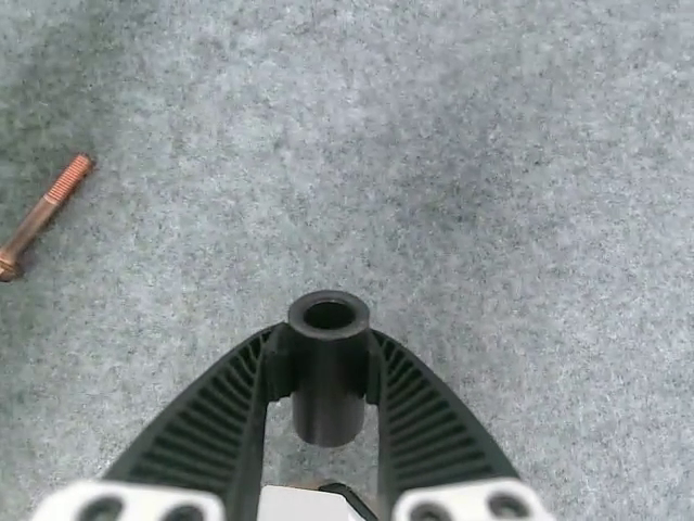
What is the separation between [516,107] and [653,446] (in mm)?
204

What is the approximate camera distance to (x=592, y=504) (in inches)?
10.47

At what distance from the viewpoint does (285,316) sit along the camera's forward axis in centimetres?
26.1

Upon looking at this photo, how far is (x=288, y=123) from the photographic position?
0.887ft

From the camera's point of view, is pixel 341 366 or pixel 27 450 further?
pixel 27 450

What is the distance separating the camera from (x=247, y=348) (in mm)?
120

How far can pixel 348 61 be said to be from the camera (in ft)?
0.904

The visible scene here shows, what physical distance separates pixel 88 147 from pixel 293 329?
0.208 m

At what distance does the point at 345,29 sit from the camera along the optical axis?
277 millimetres

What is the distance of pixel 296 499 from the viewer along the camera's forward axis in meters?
0.243

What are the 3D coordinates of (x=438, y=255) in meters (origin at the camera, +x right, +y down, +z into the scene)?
(0.045, -0.003, 0.272)

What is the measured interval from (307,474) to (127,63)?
0.240 metres

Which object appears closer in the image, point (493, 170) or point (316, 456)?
point (316, 456)

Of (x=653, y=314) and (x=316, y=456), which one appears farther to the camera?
(x=653, y=314)

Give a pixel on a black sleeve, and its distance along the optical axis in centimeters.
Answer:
(329, 369), 11.8 centimeters

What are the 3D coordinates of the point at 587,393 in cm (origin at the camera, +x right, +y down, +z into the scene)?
(12.7, 7.3, 27.2)

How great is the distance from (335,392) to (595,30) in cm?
27.8

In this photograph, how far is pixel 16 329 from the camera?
25.1 centimetres
